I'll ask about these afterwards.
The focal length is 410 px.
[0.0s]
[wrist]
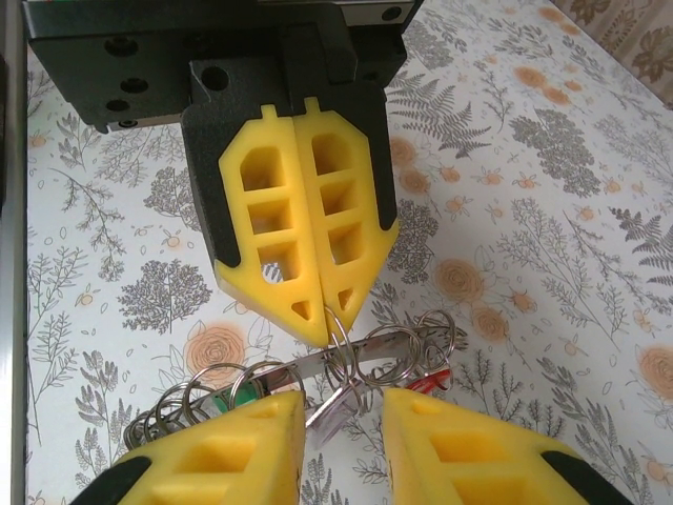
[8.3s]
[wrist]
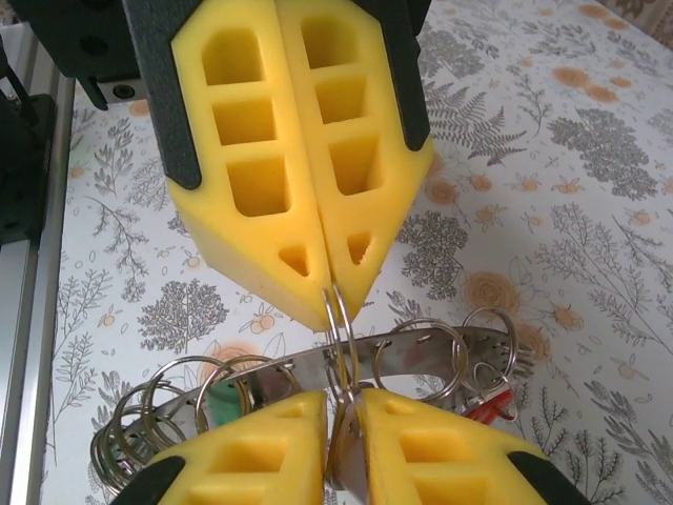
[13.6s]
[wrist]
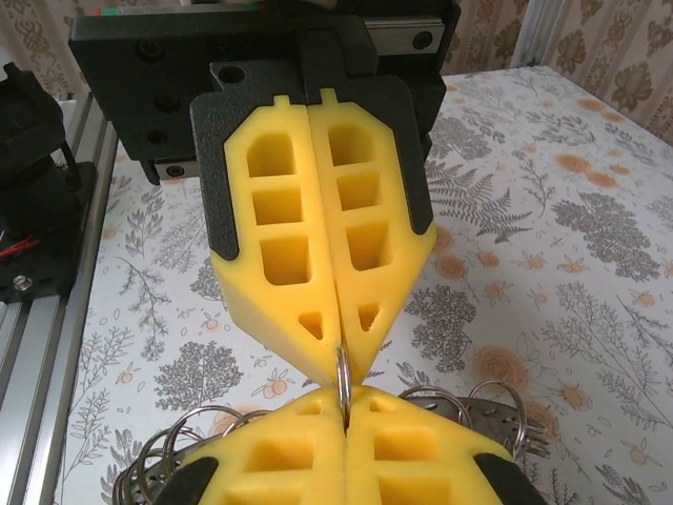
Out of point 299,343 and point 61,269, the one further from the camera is point 61,269.
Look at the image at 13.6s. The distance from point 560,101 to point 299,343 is 68.9 cm.
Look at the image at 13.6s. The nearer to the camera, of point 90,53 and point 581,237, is point 90,53.
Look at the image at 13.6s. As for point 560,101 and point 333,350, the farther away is point 560,101.
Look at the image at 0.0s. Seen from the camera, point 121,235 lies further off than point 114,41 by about 22.7 cm.
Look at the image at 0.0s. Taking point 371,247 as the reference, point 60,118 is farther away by 25.8 cm.
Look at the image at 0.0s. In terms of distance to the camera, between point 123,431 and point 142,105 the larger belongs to point 123,431.
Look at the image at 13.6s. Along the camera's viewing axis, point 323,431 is 7.0 cm out.
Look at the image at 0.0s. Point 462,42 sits 53.0 cm from the camera.
